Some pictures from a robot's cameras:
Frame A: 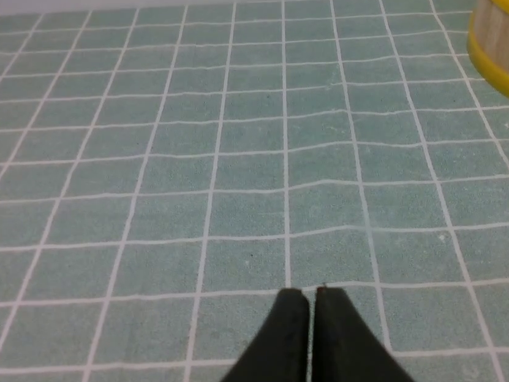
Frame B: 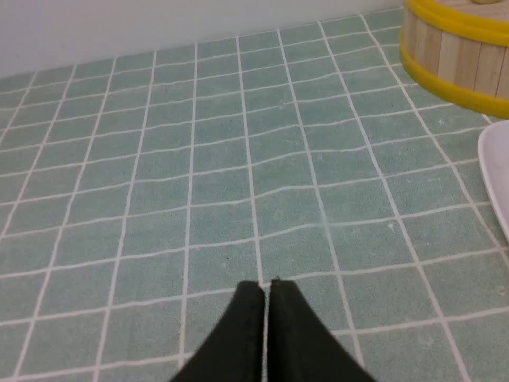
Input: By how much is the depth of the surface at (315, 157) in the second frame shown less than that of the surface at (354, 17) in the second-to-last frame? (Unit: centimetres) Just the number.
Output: 14.5
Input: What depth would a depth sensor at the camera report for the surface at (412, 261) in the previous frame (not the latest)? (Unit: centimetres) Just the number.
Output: 29.0
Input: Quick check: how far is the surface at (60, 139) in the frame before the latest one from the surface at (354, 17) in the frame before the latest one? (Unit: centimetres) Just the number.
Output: 28.5
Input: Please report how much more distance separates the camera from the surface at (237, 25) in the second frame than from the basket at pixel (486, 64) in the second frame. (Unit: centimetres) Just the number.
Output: 19.9
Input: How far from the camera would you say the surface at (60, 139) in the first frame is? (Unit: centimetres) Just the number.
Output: 40.3
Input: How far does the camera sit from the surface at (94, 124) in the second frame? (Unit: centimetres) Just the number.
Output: 45.6
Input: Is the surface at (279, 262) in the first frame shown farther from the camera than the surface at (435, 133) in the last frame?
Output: no
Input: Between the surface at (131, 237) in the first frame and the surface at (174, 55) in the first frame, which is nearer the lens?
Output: surface at (131, 237) in the first frame
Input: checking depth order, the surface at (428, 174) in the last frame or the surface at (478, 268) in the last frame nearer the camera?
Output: surface at (478, 268) in the last frame
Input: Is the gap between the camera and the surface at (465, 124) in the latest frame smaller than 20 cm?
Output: no
